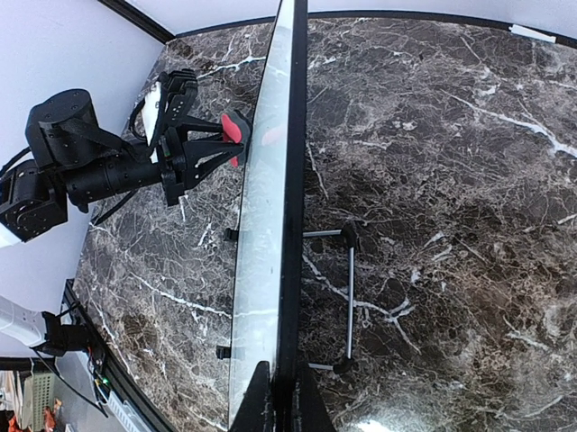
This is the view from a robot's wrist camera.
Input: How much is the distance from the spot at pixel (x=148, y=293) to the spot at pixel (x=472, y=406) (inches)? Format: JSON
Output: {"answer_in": 19.6}
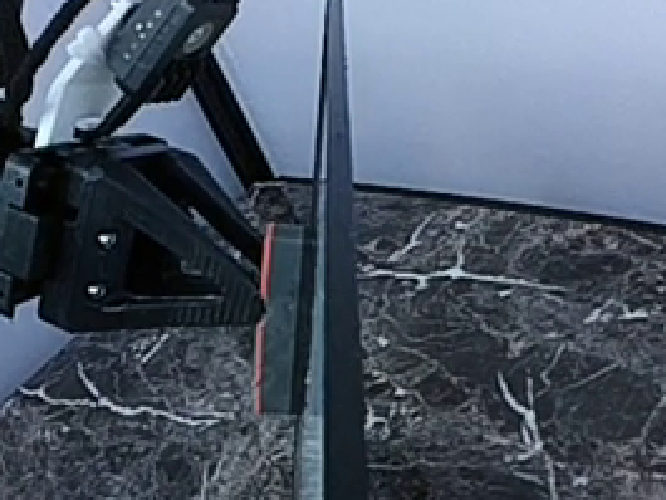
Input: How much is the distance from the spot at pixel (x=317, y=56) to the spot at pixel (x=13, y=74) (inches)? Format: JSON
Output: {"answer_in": 19.7}
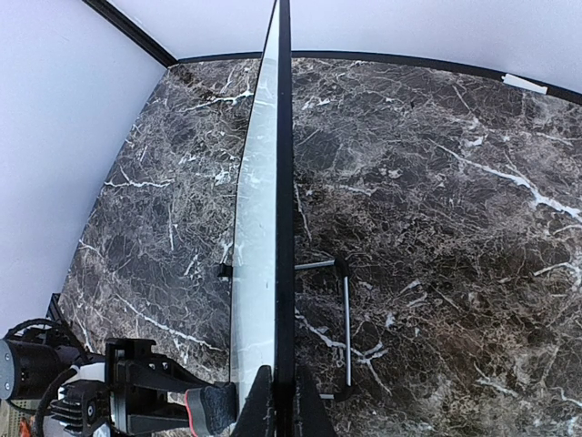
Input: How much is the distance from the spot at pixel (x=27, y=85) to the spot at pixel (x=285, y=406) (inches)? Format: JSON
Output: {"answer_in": 31.4}
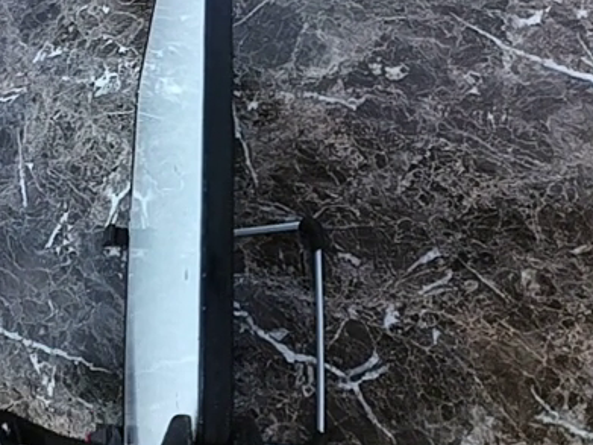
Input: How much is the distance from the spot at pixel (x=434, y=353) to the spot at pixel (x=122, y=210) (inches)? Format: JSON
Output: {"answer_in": 10.4}
